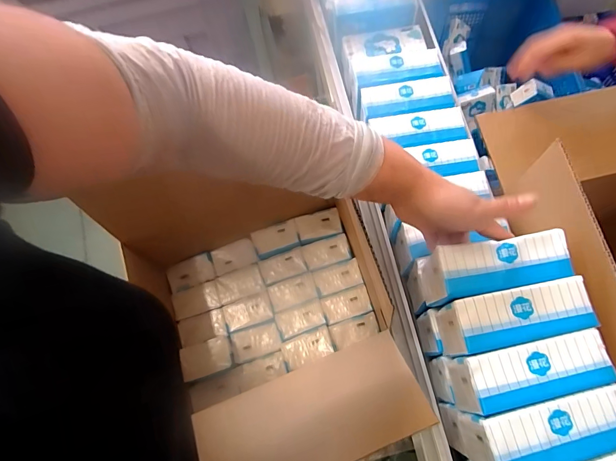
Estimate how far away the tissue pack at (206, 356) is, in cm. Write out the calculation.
Edge pixels: (181, 366), (231, 350)
Actual size ≈ 8.9 cm
Apparent size = sqrt((231 - 181)^2 + (366 - 350)^2) = 52 px
Focal length ≈ 350 px
Distance = focal length * actual size / apparent size = 350 * 8.9 / 52 = 59.9 cm
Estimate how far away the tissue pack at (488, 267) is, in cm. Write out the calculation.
Edge pixels: (421, 281), (567, 248)
Actual size ≈ 16.7 cm
Apparent size = sqrt((567 - 421)^2 + (281 - 248)^2) = 150 px
Distance = focal length * actual size / apparent size = 350 * 16.7 / 150 = 39.0 cm
